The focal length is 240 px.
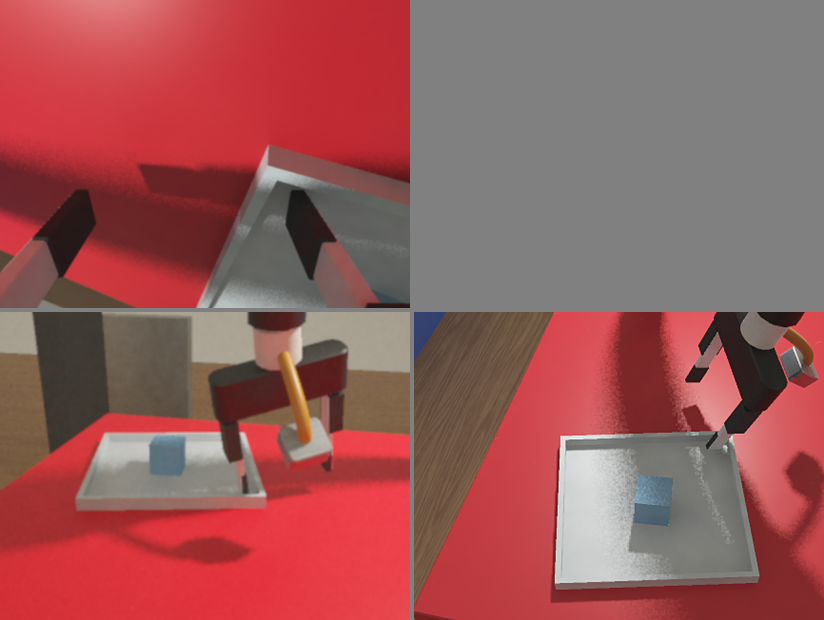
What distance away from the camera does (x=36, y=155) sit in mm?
169

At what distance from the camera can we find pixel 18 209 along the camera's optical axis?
0.746 feet

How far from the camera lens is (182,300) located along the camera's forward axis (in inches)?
10.87

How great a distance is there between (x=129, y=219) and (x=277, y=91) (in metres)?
0.15

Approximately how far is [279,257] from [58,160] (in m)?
0.17

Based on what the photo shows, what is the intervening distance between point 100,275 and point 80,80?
0.821 feet

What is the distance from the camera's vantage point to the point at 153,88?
116 mm

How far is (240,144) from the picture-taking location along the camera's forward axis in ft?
0.41

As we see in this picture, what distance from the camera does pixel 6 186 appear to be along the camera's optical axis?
206 millimetres

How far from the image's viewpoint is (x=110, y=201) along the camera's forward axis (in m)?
0.18

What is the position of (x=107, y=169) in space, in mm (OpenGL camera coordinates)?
(-65, -10, -161)

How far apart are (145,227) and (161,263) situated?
0.191 feet

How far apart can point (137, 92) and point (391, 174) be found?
12.7cm

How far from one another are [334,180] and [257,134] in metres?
0.04

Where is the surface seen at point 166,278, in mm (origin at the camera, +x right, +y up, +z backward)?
(-39, -128, -248)

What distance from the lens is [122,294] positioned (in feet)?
1.02

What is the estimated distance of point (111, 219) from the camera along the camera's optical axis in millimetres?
200

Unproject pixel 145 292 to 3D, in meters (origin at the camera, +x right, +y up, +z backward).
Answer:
(-0.071, -0.165, -0.287)
